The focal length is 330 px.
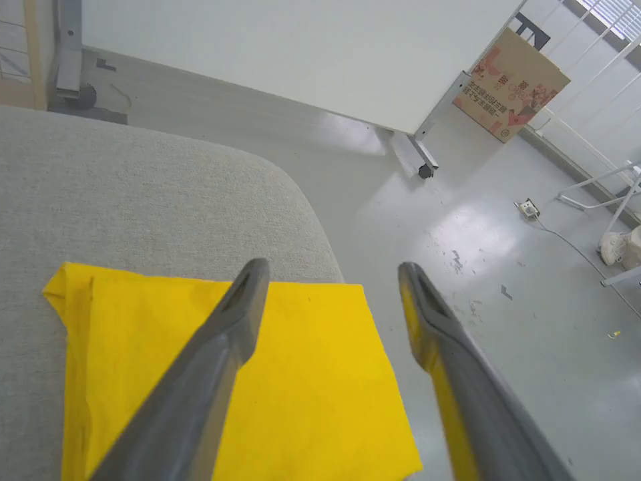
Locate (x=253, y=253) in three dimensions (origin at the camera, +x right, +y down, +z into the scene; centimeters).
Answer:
(-5.6, 1.1, 28.3)

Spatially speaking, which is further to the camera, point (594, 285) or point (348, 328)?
point (594, 285)

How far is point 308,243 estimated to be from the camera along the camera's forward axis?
337mm

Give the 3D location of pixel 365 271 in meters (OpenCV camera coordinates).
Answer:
(0.119, 0.081, 0.852)

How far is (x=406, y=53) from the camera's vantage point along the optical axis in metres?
1.029

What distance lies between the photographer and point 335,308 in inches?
10.55

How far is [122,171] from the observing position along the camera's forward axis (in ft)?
0.876

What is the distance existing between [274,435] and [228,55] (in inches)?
36.91

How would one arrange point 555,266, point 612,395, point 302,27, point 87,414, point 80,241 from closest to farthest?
point 87,414 → point 80,241 → point 302,27 → point 612,395 → point 555,266

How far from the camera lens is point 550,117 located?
2.470 metres

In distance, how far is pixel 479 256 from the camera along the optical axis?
3.748ft

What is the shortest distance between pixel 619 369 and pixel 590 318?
19.4cm

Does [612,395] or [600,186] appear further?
[600,186]

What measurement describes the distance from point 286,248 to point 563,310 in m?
1.266

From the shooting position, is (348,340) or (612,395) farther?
(612,395)

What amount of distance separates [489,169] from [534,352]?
110.8cm

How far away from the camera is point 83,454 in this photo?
14.2 cm

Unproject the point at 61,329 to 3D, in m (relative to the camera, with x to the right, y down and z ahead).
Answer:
(-0.142, 0.049, 0.178)

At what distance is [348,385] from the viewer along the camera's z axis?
23.2cm

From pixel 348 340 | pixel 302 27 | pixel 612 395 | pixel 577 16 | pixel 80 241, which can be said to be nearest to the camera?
pixel 80 241

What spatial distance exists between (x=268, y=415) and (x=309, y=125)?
1.102 meters

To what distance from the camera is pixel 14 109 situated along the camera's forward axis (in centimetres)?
26.3

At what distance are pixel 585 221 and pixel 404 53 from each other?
5.498 ft
